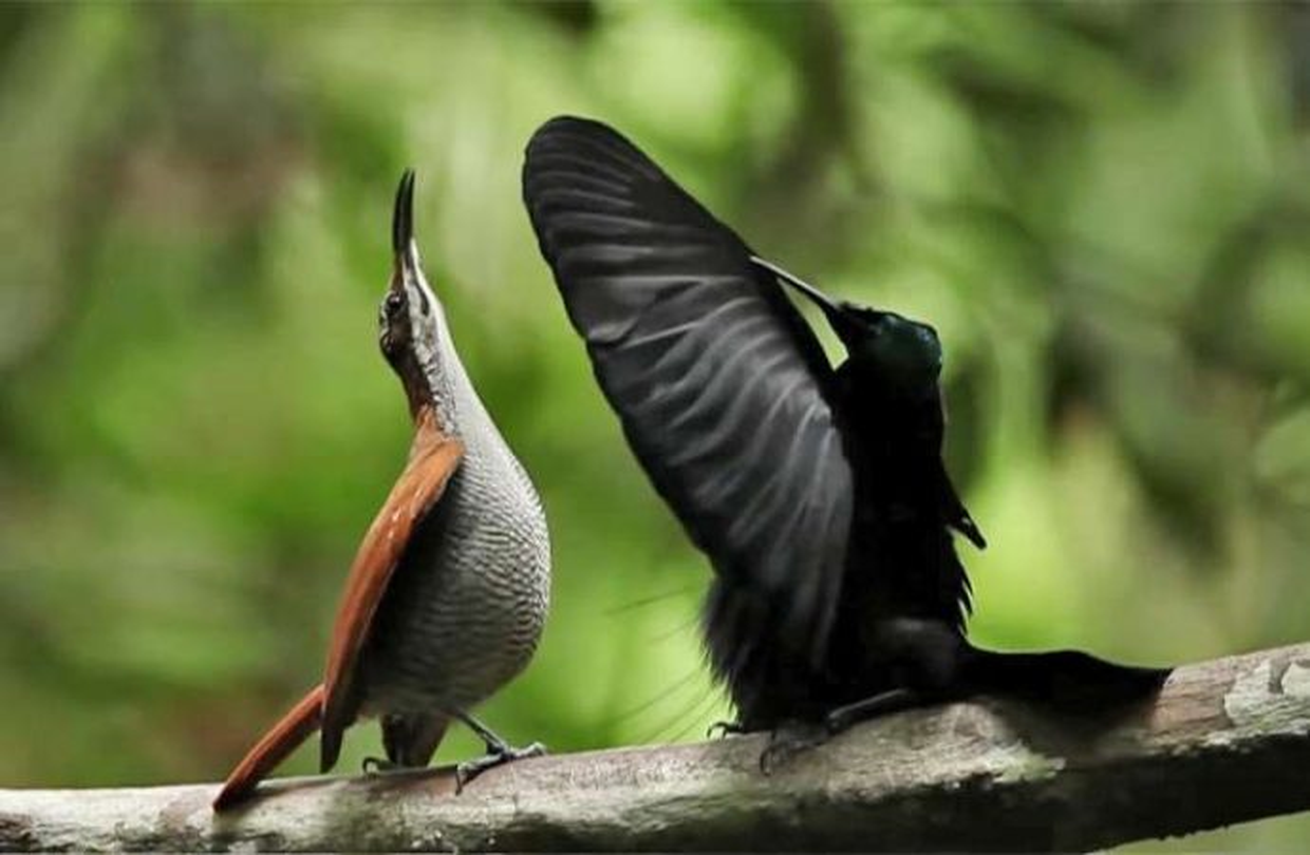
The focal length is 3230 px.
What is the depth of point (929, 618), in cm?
119.8
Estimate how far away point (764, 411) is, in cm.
115.1
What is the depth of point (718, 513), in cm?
112.9
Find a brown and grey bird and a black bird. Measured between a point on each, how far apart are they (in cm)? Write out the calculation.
Brown and grey bird: at (426, 565), depth ≈ 124.3 cm
Black bird: at (781, 455), depth ≈ 114.8 cm
Offset across the image ≈ 14.0 cm
Depth offset = 124.3 - 114.8 = 9.5 cm
Straight-line distance = sqrt(offset across the image^2 + depth offset^2) = sqrt(14.0^2 + 9.5^2) = 16.9 cm
